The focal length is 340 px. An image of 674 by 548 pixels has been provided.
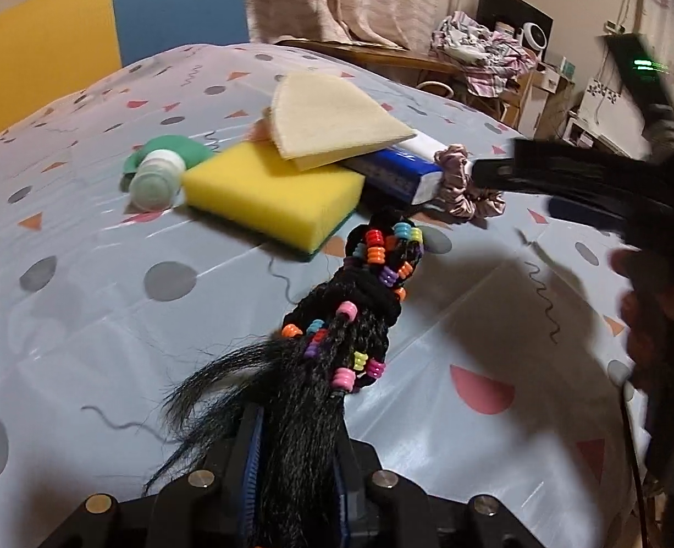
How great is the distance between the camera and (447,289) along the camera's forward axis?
7.57 inches

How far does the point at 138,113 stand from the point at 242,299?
394 mm

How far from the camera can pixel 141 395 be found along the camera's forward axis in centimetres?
11.6

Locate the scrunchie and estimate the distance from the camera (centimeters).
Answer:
(457, 187), 23.2 centimeters

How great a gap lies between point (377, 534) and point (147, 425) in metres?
0.100

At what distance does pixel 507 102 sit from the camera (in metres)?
1.707

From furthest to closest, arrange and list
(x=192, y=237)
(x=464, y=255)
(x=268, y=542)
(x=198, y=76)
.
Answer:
1. (x=198, y=76)
2. (x=464, y=255)
3. (x=192, y=237)
4. (x=268, y=542)

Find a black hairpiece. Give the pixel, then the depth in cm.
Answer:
[344,346], 10.9 cm

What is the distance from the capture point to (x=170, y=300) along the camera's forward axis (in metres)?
0.157

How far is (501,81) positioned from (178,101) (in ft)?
5.147

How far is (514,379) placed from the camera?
15.1 cm

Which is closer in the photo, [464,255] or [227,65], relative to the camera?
[464,255]

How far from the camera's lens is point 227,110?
37.4cm

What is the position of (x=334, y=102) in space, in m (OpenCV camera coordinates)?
(0.002, -0.129, 0.231)

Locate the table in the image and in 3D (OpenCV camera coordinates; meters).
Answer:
(79, 325), at (-0.130, 0.022, 0.134)

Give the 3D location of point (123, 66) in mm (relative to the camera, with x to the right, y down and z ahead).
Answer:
(-509, -566, 623)

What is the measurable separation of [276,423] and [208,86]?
49.9cm

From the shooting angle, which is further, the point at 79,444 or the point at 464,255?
the point at 464,255

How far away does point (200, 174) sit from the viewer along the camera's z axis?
0.655 ft

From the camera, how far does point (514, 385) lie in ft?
0.488
